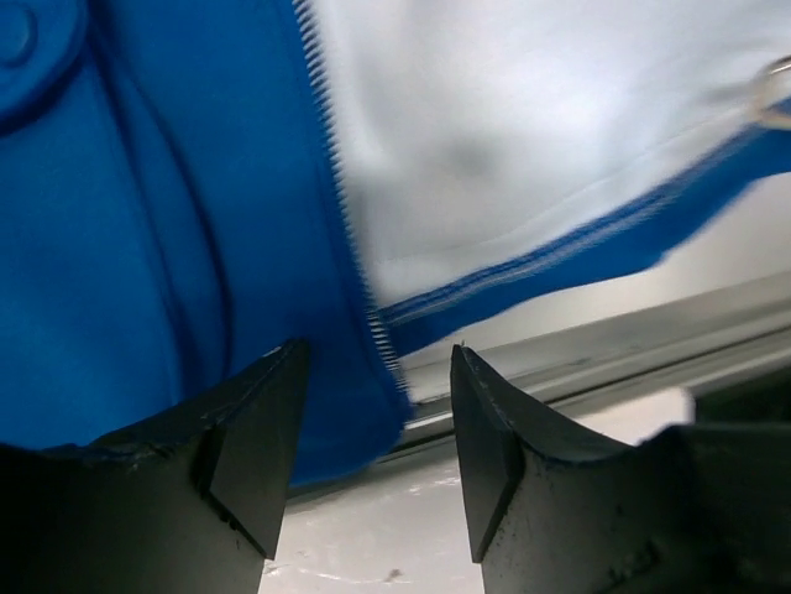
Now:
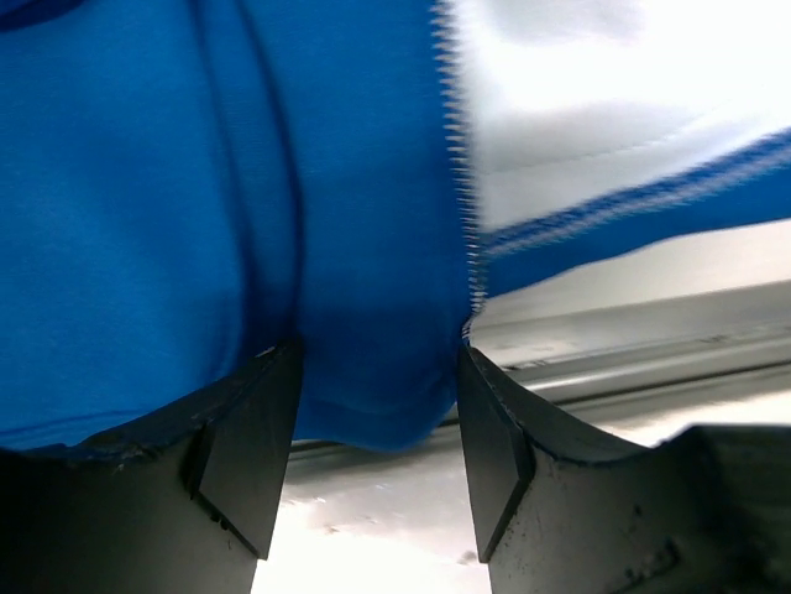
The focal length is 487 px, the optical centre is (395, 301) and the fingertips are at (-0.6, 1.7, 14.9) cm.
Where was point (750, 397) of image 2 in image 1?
[608, 408]
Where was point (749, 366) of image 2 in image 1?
[607, 382]
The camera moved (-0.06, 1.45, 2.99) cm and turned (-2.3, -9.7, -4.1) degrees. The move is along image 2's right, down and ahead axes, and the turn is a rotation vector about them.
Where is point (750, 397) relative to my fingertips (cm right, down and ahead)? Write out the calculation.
Same point in image 1: (608, 408)
Lens distortion: small
Corrected for the turn = (608, 408) rotated by (2.3, 9.7, 4.1) degrees = (704, 416)
Disparity in x = 704 - 750 = -46 px
Pixels from centre = 704 - 395 = 309 px
Depth = (focal length * move right - pixels from centre * move ahead) / disparity = (487 * (-0.06) - 309 * 2.99) / (-46) = (-29.22 - 923.91) / (-46) = -953.13 / (-46) = 20.7 cm
Right of the camera: about 15.3 cm
Down from the camera: about 4.2 cm
From the fingertips = (right, down, depth) - fingertips = (15.3, 4.2, 20.7) - (-0.6, 1.7, 14.9) = (15.9, 2.5, 5.8) cm
Is that point where the fingertips would close? no
